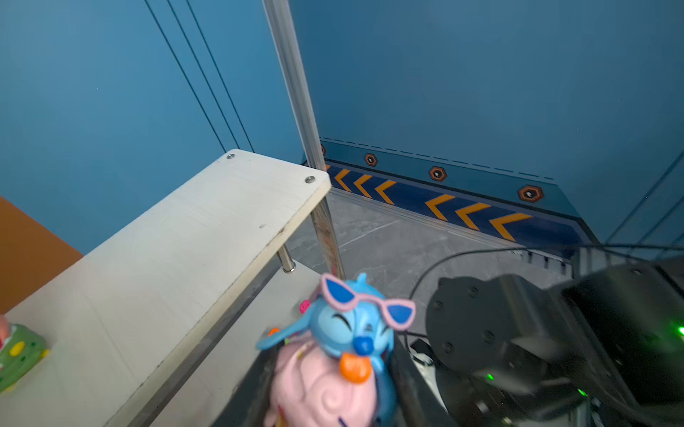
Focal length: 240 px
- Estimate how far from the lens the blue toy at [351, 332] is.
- Its depth is about 3 in.
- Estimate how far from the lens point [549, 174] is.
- Its depth is about 19 in.
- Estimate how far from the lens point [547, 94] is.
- Its depth is about 16 in.
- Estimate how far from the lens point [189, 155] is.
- Its depth is about 21 in.
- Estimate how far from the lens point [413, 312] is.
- Its depth is about 3 in.
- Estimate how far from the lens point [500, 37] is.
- Its depth is about 16 in.
